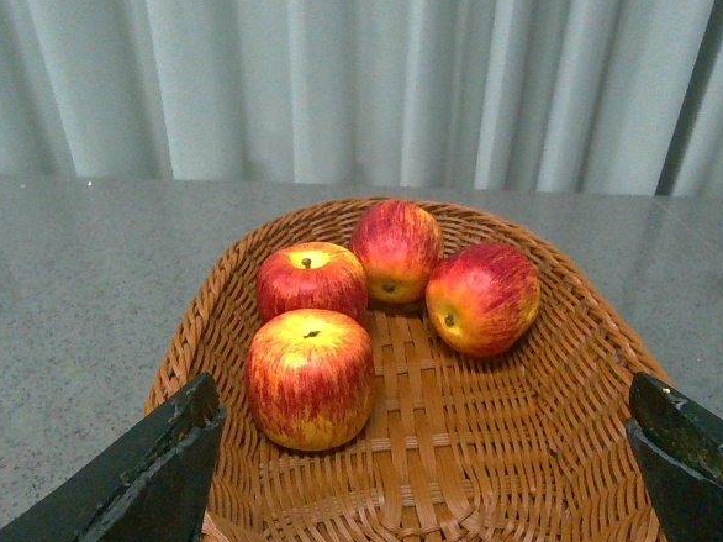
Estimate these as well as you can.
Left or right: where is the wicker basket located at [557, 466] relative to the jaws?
right
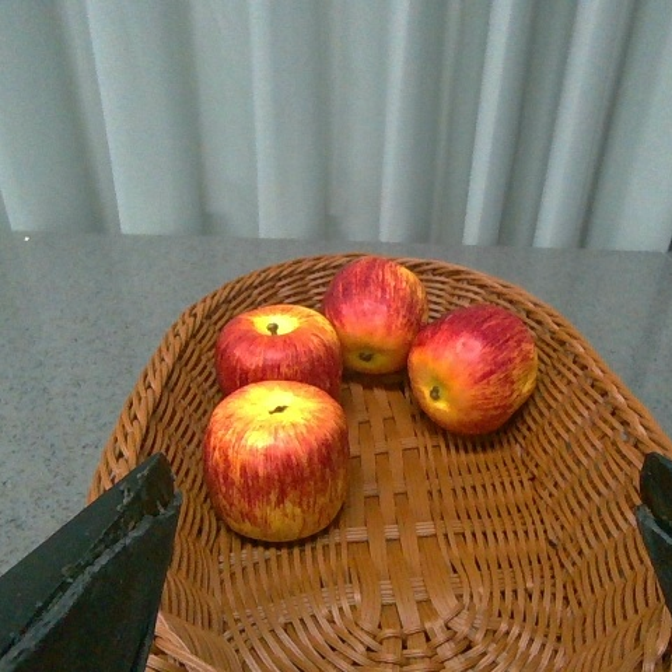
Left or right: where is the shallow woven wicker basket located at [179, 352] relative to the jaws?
left
